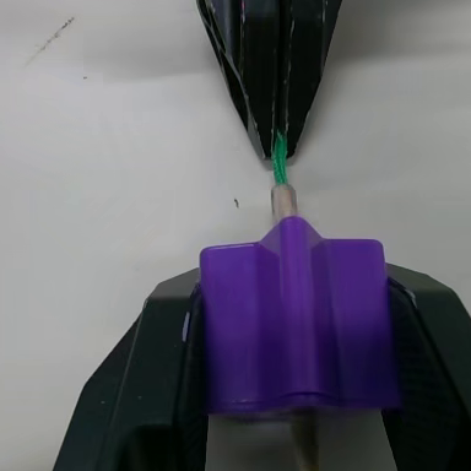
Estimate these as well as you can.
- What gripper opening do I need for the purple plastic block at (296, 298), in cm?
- About 3 centimeters
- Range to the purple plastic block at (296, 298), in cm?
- About 8 centimeters
